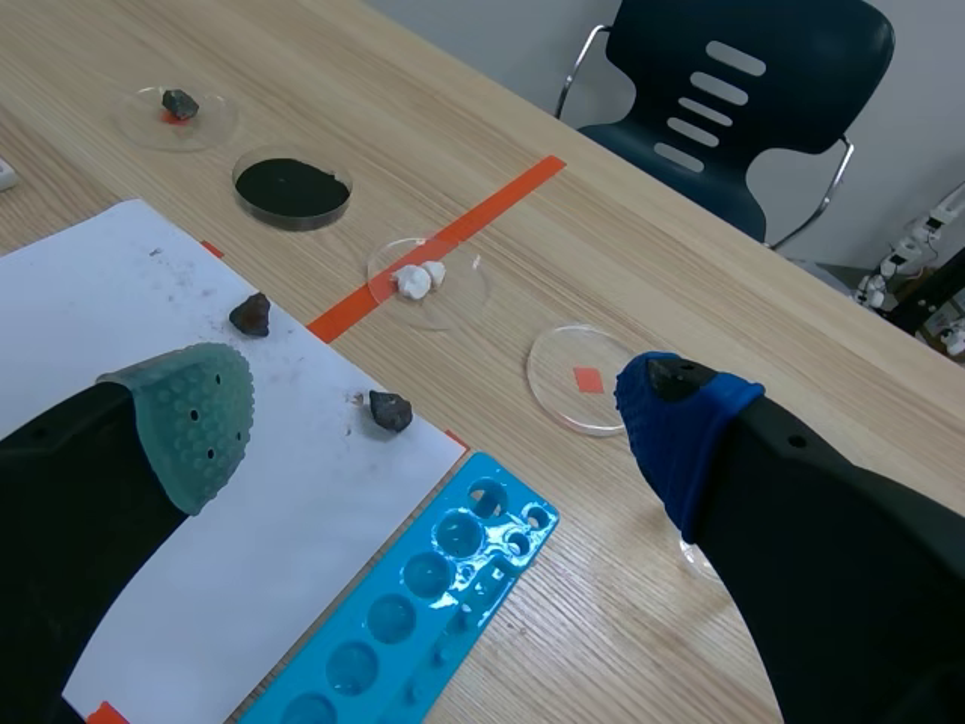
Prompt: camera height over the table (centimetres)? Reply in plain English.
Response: The camera is at 32.0 centimeters.

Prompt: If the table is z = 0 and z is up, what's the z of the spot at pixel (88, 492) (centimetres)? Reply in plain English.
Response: Its height is 23.0 centimeters.

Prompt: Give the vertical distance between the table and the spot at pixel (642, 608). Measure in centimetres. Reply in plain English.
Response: Its height is 0.0 centimeters.

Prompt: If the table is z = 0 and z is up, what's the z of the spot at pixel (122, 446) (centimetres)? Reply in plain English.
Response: It's 23.0 centimeters up.

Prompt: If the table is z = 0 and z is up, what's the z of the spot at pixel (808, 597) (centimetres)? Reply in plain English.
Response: It's 25.1 centimeters up.

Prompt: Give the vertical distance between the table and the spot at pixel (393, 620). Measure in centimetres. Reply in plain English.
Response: Its height is 6.9 centimeters.

